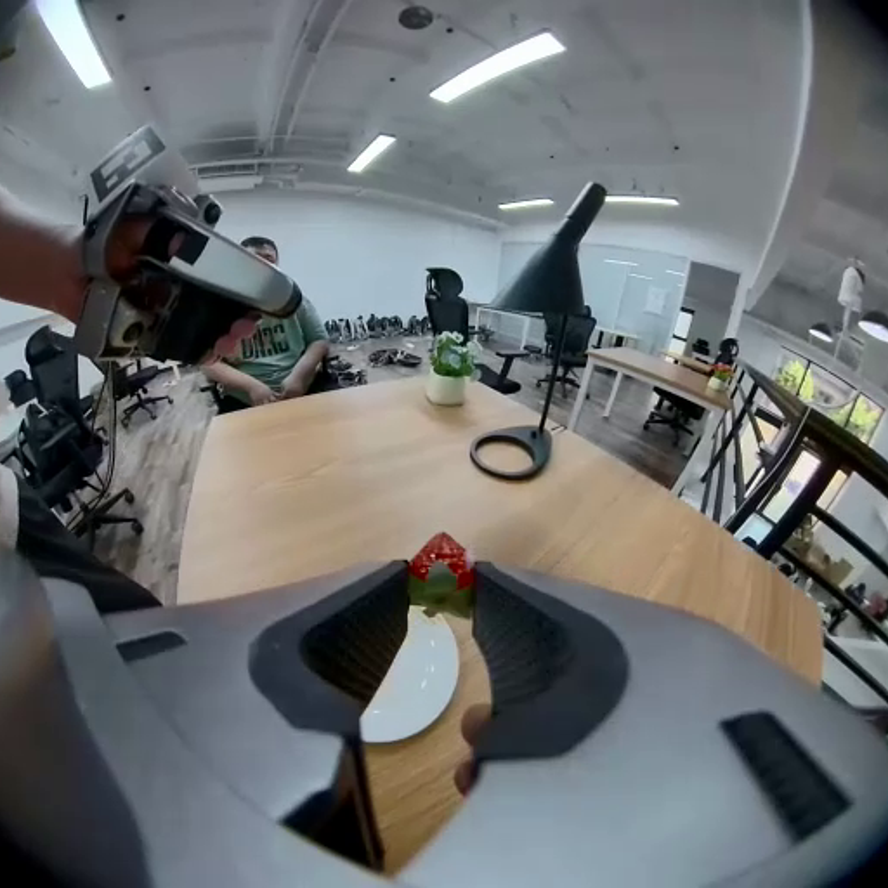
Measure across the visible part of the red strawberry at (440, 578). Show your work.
Real size ≈ 3.1 cm
Edge pixels: (438, 610), (445, 532)
Apparent size = √((445 − 438)² + (610 − 532)²) = 78 px
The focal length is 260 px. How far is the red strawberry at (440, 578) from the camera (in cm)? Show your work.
Distance = focal length × real size / apparent size = 260 × 3.1 / 78 = 10.3 cm
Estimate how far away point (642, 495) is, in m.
0.433
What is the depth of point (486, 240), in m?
5.398
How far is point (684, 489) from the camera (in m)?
1.409
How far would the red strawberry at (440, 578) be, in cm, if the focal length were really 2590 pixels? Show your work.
Distance = focal length × real size / apparent size = 2590 × 3.1 / 78 = 102.9 cm
